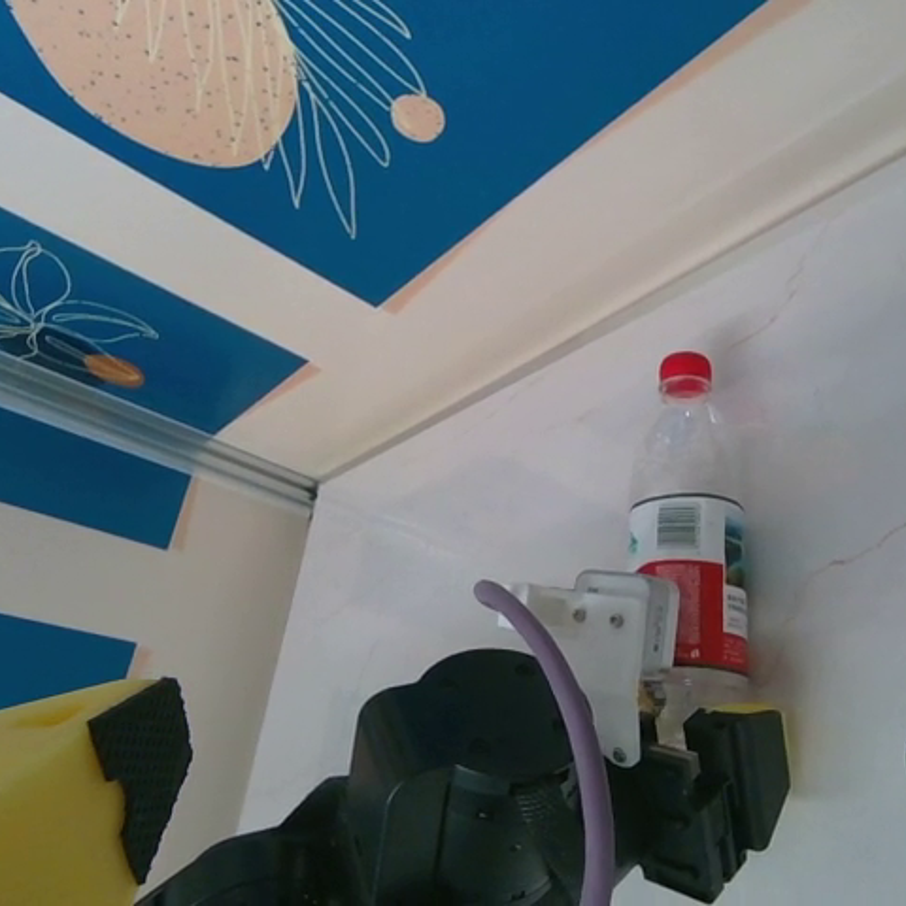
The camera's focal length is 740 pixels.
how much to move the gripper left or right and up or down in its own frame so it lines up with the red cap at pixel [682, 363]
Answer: Move the gripper 9 cm right and 9 cm down.
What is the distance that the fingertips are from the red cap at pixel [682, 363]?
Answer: My estimate: 39 cm.
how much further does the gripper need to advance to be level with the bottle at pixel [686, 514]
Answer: The bottle at pixel [686, 514] is 28 cm ahead.
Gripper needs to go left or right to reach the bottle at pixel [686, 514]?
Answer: Going by the photo, right.
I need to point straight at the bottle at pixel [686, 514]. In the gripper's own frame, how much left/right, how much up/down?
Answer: The in-plane displacement from the gripper axis to the bottle at pixel [686, 514] amounts to 8 cm right and 14 cm down.
